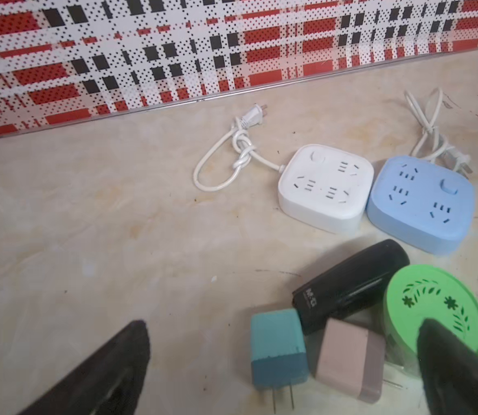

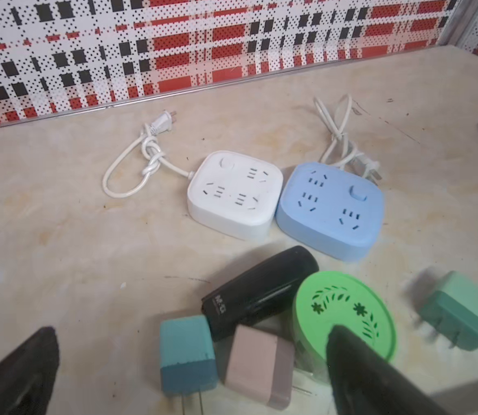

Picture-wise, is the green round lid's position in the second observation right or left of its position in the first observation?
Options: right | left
left
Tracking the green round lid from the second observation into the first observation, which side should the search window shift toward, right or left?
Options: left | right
right
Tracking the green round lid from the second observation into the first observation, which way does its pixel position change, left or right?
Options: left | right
right
